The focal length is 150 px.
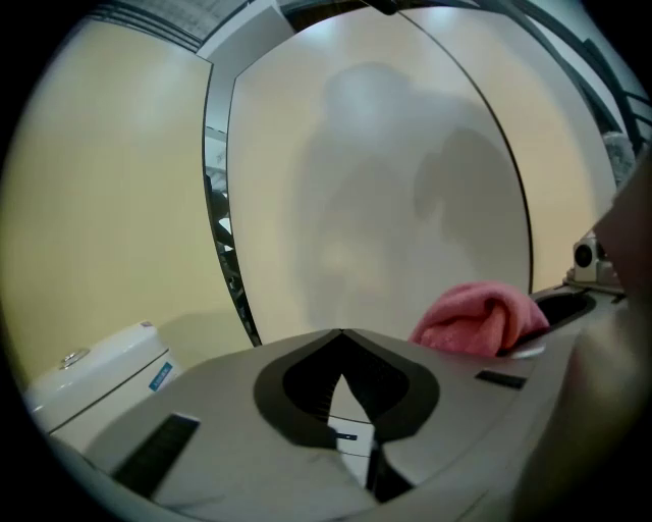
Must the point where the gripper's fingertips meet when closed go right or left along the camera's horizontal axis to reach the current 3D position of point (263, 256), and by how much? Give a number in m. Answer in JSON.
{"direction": "left", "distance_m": 0.192}

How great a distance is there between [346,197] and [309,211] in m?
0.091

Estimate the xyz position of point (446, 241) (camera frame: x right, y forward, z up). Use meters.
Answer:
(0.226, 0.260, 0.036)

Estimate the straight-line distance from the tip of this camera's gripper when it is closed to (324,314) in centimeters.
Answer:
26.7

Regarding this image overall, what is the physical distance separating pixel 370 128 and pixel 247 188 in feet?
1.176

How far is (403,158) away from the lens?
264 mm

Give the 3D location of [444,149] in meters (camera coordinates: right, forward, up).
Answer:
(0.233, 0.234, 0.227)

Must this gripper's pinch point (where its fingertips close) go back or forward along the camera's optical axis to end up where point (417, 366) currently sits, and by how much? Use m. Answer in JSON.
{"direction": "back", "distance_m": 0.053}

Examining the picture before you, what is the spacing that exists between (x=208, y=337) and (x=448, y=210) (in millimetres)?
712

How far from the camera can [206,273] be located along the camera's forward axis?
0.388m

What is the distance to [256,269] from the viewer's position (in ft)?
1.359

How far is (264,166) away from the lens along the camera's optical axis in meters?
0.365

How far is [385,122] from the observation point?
264mm

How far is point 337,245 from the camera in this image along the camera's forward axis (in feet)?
1.081

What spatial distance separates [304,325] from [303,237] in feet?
0.764

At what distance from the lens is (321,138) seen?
30.9cm

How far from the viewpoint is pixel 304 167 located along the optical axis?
0.330 m

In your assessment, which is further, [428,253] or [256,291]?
[256,291]

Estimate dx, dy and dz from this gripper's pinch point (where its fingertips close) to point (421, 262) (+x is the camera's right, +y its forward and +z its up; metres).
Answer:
(0.170, 0.171, 0.047)

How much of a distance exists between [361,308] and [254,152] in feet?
1.697

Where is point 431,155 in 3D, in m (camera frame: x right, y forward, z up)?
(0.203, 0.246, 0.211)

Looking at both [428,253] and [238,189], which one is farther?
[238,189]

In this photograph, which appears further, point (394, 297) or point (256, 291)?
point (256, 291)

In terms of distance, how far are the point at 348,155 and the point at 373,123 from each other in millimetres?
99

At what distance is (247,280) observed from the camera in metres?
0.436
